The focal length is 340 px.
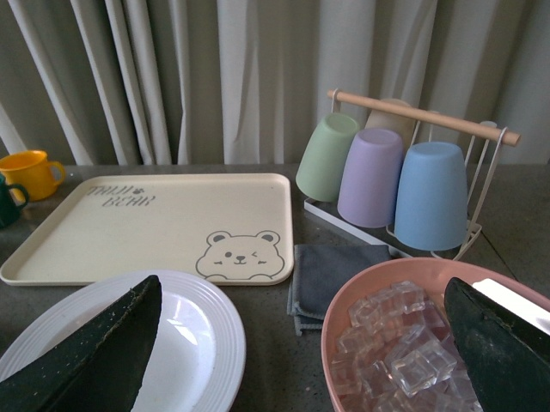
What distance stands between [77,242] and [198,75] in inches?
13.44

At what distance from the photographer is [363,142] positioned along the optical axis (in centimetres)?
38.3

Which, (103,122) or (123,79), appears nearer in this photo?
(123,79)

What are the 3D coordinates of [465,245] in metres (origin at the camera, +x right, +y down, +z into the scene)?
(0.253, 0.048, 0.452)

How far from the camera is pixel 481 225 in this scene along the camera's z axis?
1.679 feet

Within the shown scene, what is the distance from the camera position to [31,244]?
48.0 cm

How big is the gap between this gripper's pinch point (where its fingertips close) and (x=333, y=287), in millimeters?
307

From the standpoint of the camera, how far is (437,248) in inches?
14.56

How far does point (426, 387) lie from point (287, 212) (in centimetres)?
32.9

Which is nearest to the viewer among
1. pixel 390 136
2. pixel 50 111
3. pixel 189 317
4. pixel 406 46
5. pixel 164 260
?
pixel 189 317

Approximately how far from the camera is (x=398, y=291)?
0.30 meters

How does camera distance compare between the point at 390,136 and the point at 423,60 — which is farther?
the point at 423,60

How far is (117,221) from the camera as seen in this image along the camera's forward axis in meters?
0.53

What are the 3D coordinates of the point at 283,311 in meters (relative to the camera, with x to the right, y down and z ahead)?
(0.009, 0.113, 0.380)

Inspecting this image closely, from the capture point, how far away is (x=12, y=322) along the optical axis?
1.224ft

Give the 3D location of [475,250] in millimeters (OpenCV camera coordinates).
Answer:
(274, 55, 464)

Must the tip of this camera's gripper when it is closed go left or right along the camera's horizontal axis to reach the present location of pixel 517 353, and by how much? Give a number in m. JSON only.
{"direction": "right", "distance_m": 0.045}

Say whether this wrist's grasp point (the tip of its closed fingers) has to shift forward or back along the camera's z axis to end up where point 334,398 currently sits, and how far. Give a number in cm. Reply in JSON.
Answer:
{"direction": "forward", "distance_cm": 10.7}

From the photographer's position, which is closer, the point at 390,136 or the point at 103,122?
the point at 390,136

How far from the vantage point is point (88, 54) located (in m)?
0.56

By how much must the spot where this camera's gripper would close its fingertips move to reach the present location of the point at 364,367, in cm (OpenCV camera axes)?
(6.1, 9.9, 16.1)

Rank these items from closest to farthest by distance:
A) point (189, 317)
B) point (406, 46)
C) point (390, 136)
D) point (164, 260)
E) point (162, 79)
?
point (189, 317), point (390, 136), point (164, 260), point (406, 46), point (162, 79)

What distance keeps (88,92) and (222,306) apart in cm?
52.3

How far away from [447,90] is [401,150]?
30.5 cm

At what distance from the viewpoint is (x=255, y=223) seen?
1.704ft

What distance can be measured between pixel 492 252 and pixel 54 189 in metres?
0.72

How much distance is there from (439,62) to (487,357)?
24.13 inches
